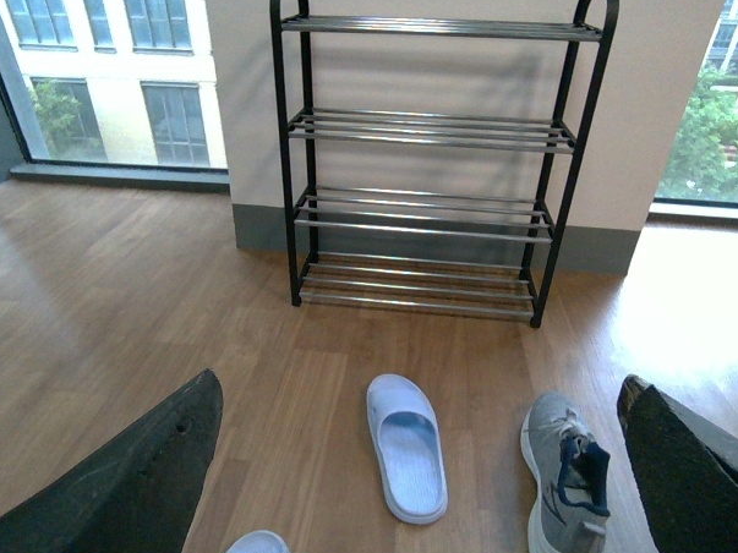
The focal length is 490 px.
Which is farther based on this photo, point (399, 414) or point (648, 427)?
point (399, 414)

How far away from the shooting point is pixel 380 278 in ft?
3.647

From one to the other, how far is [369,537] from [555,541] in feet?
0.720

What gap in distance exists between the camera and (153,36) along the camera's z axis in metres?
1.639

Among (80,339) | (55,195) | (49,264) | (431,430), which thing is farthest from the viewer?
(55,195)

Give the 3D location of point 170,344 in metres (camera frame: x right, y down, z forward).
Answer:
(-0.362, 0.124, 0.890)

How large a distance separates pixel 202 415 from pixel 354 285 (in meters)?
0.973

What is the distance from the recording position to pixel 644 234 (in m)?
1.309

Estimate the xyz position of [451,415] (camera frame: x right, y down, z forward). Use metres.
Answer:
(0.127, 0.215, 0.752)

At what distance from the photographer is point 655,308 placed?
1.003m

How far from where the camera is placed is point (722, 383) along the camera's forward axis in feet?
2.694

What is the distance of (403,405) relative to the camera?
719 millimetres

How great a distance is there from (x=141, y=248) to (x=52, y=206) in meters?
0.464

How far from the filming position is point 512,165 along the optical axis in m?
1.088

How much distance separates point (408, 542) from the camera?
23.27 inches

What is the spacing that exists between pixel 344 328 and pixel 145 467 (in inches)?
33.82

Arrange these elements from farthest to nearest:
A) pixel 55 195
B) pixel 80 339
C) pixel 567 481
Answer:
pixel 55 195
pixel 80 339
pixel 567 481

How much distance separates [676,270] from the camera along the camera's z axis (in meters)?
1.141

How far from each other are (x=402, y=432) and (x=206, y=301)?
52.1cm

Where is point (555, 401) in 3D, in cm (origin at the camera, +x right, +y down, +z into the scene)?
(26.6, 18.0, 69.3)

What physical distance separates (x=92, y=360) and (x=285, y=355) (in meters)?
0.338

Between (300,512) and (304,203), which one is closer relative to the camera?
(300,512)

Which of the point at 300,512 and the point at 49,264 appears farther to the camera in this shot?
the point at 49,264
